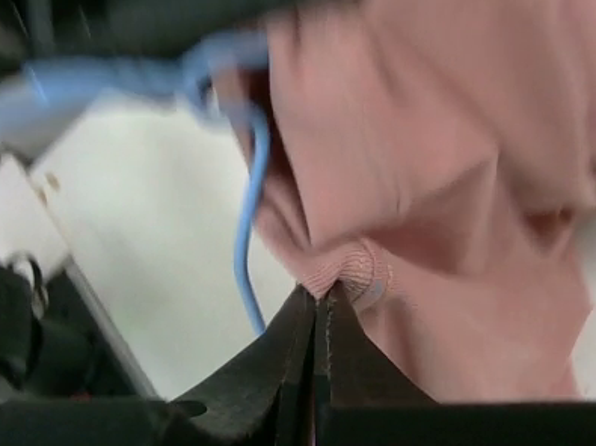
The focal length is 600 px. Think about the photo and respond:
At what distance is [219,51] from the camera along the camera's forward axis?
150mm

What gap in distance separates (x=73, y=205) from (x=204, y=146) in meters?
0.160

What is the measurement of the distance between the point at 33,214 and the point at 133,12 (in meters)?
0.549

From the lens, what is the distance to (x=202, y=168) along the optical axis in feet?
1.832

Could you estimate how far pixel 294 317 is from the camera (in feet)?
0.386

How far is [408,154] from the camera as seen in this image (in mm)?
145

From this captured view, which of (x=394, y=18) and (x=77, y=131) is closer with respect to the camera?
(x=394, y=18)

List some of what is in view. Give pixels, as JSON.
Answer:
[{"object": "shirt", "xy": [506, 79]}]

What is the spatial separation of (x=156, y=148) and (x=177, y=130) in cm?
2.8

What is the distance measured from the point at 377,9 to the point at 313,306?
68 mm

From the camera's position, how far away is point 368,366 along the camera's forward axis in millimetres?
91

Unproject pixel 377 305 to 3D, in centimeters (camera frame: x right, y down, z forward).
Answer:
(2.1, 2.1, 15.2)

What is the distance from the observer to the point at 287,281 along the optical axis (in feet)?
1.524

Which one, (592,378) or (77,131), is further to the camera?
(77,131)

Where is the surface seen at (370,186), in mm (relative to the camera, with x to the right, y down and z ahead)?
(18, -9, 144)

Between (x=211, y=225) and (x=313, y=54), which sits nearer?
(x=313, y=54)

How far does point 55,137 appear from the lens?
0.727 meters

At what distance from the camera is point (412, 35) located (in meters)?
0.140
